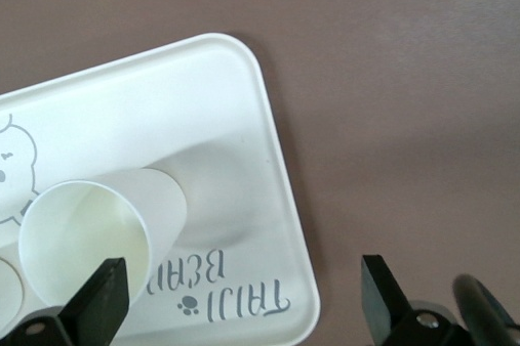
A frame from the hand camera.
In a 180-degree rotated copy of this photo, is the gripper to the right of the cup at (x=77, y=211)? No
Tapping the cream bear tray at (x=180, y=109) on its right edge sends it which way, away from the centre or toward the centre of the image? Away from the centre
